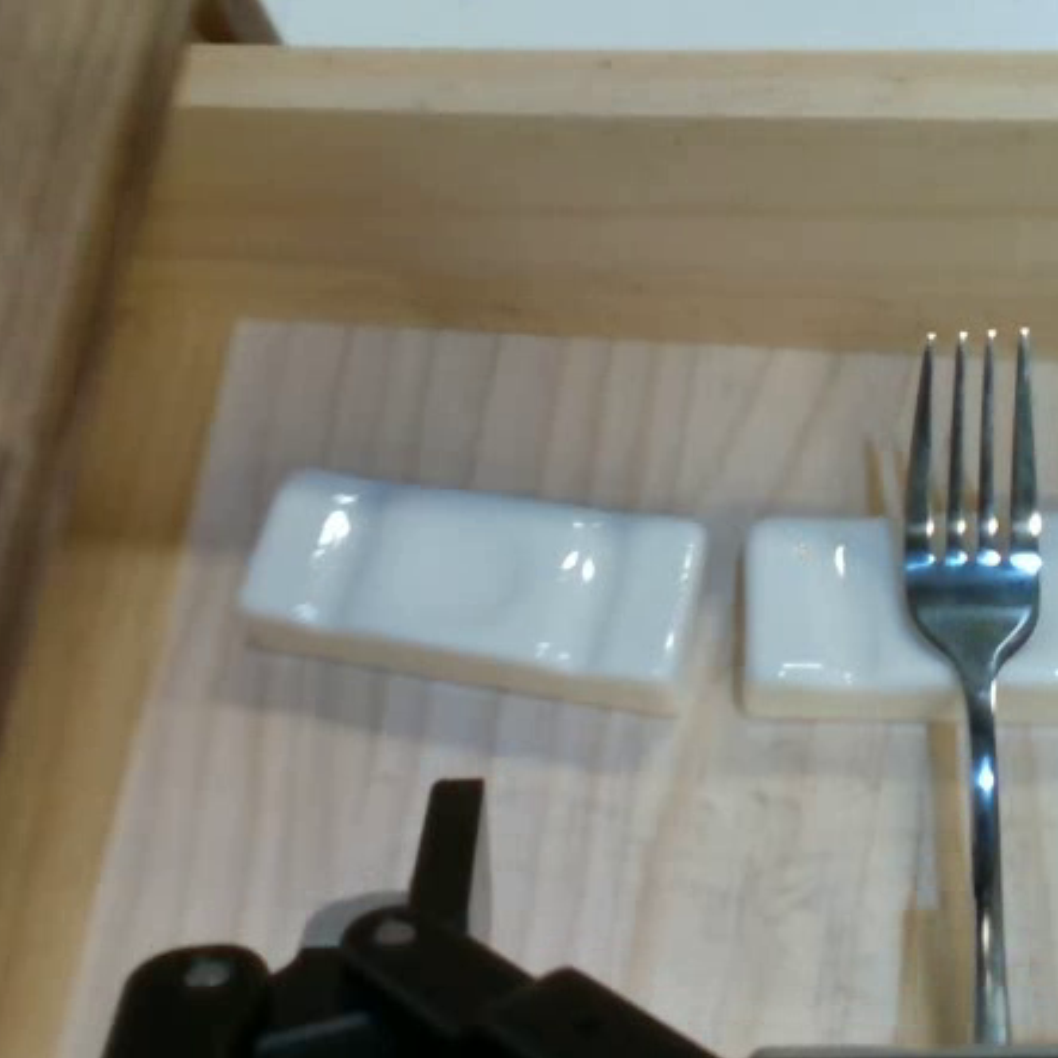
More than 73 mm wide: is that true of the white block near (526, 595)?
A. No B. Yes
A
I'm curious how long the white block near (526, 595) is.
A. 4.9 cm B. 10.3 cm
B
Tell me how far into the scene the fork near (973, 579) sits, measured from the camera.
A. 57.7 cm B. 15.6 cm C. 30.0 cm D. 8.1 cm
C
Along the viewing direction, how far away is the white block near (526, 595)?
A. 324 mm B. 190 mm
A
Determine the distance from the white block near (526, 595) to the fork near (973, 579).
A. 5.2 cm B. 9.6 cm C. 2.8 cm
B
